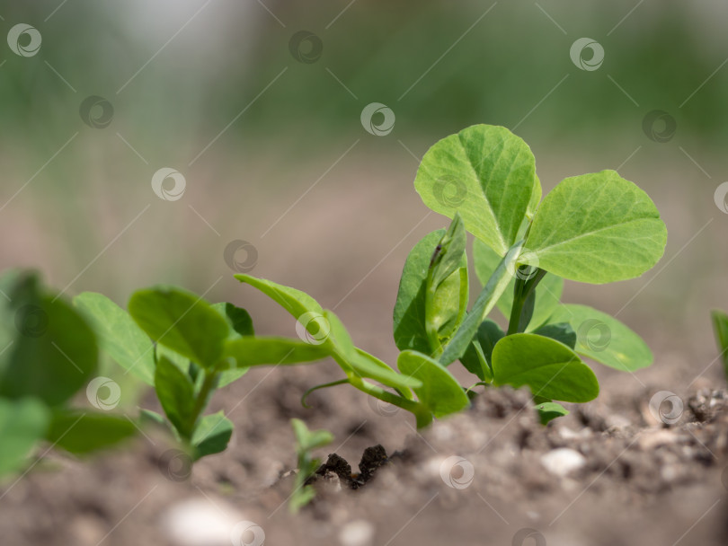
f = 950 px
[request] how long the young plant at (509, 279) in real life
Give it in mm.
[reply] around 87 mm
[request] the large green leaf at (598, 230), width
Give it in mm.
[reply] I'd say 22 mm.
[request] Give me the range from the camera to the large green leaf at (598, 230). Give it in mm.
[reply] Approximately 196 mm.
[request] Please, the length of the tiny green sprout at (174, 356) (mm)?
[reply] Around 37 mm long.
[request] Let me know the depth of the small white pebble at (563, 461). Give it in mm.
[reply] Its depth is about 178 mm.
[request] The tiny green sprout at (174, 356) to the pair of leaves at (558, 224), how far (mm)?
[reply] roughly 83 mm
